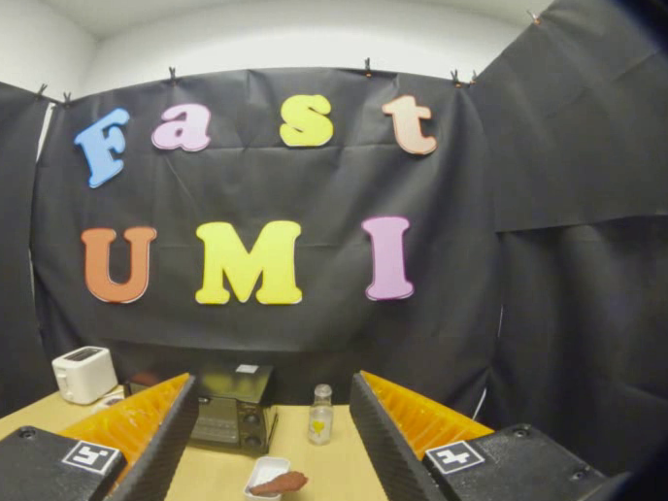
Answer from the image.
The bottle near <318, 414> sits 25.0 inches from the camera.
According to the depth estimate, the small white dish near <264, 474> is 18.7 inches from the camera.
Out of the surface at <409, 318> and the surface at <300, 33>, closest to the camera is the surface at <409, 318>.
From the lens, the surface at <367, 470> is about 20.8 inches away.
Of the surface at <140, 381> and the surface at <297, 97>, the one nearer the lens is the surface at <140, 381>.
